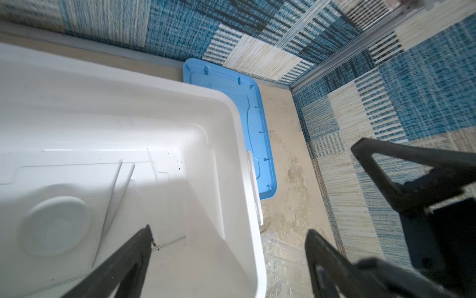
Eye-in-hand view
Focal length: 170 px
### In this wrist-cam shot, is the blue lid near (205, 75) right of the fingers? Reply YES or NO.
NO

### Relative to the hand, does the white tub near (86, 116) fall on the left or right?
Going by the photo, left.

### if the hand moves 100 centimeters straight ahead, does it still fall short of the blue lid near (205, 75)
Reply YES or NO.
NO

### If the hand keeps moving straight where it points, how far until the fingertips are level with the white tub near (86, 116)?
Approximately 0.119 meters.

